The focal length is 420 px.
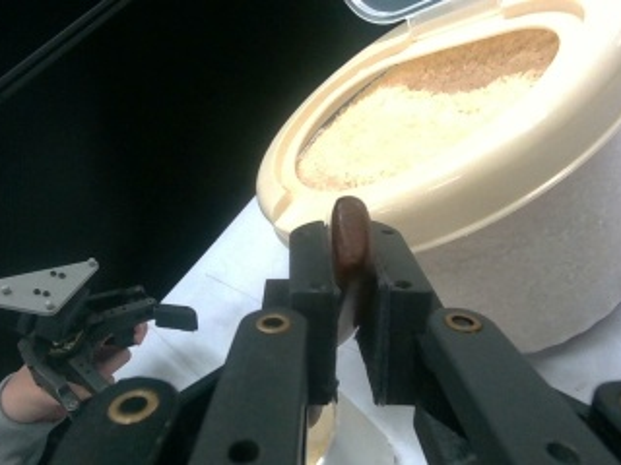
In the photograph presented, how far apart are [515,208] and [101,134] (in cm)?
112.6

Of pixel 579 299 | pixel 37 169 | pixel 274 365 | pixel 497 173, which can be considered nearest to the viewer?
pixel 274 365

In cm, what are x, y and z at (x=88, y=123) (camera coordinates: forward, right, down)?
(104.4, -55.8, -27.6)

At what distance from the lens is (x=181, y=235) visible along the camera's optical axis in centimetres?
123.4

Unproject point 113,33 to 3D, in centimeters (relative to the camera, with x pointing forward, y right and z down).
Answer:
(105.3, -49.9, -50.5)

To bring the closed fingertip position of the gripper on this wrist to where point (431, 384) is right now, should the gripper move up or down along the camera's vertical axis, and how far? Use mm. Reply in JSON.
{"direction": "down", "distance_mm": 20}

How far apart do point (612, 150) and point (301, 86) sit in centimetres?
134.3

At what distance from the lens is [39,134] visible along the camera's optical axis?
38.67 inches

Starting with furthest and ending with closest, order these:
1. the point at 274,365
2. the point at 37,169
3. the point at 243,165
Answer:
the point at 243,165 > the point at 37,169 > the point at 274,365

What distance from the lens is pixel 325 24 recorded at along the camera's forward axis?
4.715ft

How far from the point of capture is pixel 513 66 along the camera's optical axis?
221mm

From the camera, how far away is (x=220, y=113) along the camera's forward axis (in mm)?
1257

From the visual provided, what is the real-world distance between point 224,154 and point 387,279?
1.26 metres

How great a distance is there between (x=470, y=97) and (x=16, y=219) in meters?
1.08

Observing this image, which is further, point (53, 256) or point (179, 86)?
point (179, 86)

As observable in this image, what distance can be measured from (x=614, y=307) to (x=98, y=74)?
45.73 inches

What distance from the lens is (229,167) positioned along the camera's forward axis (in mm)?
1302

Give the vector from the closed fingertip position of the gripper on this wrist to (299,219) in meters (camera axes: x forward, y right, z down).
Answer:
(0.082, -0.012, -0.012)

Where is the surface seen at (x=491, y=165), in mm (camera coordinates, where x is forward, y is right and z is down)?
(144, 62, -23)

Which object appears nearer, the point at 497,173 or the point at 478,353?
the point at 478,353

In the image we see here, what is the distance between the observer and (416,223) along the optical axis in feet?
0.51

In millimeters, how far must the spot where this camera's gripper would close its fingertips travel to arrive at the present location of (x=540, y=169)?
83

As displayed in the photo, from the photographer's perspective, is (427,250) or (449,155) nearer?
(449,155)

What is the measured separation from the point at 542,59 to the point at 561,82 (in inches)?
2.81

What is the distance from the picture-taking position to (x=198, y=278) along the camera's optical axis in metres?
0.55

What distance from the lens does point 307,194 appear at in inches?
8.15

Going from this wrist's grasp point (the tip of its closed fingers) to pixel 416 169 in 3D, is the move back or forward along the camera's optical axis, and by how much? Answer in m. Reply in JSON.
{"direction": "forward", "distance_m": 0.045}
